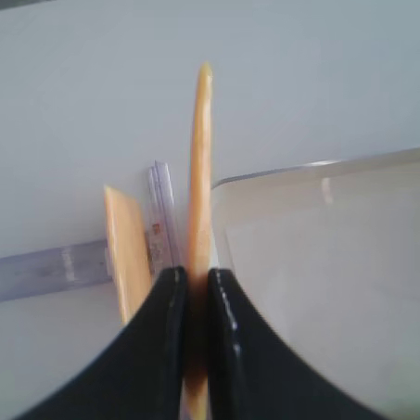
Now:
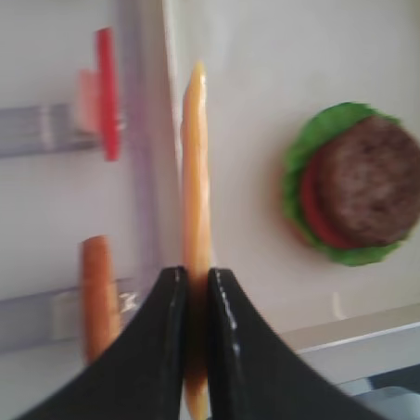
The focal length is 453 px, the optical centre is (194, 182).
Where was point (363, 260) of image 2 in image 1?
out of view
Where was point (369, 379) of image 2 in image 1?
out of view
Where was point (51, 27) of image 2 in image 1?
hidden
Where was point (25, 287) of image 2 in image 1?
out of view
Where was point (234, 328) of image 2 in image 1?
on the gripper
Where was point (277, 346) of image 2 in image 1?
on the gripper
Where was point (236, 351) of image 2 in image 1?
on the gripper
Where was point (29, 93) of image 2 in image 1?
hidden
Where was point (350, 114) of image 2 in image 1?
out of view
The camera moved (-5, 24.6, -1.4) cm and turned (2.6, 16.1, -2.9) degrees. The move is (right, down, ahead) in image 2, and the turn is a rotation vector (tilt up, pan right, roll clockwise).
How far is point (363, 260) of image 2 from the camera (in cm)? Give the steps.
Match in image 1: out of view, so can't triangulate
Estimated depth ≈ 33.7 cm
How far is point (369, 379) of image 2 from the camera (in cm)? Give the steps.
Match in image 1: out of view, so can't triangulate
Estimated depth ≈ 35.0 cm
